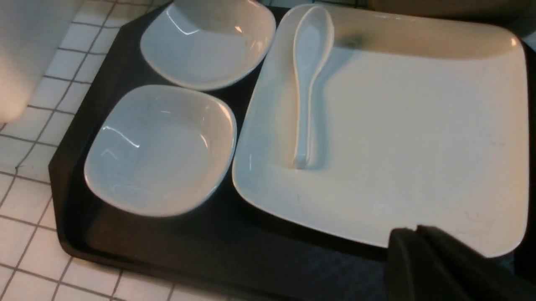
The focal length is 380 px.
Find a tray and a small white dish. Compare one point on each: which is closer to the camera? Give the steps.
Tray: at (224, 249), depth ≈ 32.1 cm
Small white dish: at (162, 149), depth ≈ 36.8 cm
Compare the depths: 32.1 < 36.8
Closer to the camera: tray
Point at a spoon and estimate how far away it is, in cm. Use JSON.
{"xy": [315, 30], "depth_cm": 40.2}
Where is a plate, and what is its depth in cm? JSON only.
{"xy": [419, 160], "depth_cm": 33.9}
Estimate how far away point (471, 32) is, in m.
0.371
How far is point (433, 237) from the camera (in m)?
0.101
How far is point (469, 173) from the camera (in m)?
0.329
